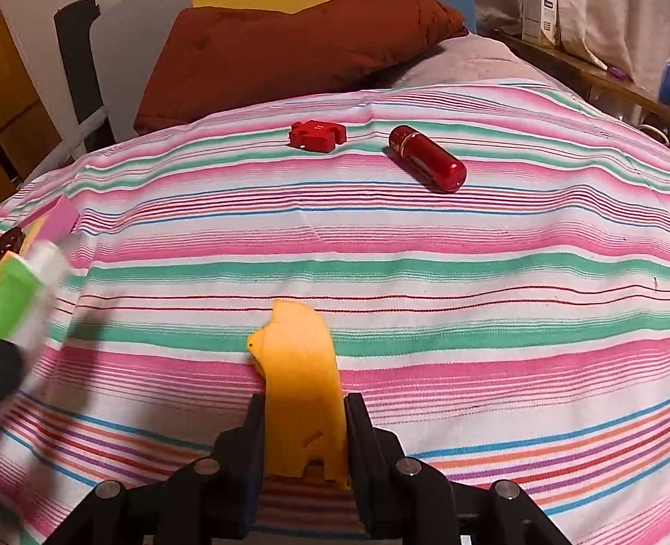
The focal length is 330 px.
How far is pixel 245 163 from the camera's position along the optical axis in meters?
0.261

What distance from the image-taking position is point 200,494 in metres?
0.057

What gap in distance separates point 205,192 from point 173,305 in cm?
11.0

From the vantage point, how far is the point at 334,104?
1.106ft

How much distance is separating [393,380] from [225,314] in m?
0.087

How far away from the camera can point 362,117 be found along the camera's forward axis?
0.304 meters

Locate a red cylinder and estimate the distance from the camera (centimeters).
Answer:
(428, 159), 21.7 centimeters

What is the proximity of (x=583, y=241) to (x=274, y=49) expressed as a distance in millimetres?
453

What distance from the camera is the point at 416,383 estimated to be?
5.02 inches

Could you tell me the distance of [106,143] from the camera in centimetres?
85.6

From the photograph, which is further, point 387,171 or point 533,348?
point 387,171

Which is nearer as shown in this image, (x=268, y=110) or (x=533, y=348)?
(x=533, y=348)

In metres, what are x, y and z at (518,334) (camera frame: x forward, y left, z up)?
(0.139, -0.089, -0.027)

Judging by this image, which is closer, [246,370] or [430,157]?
[246,370]

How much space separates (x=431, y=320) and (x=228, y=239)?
0.419 ft

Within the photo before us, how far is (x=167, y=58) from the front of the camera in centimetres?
42.4

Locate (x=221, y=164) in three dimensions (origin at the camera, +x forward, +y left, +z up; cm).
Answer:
(26.6, 9.6, 9.6)

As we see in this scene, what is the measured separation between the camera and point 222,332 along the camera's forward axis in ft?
0.495
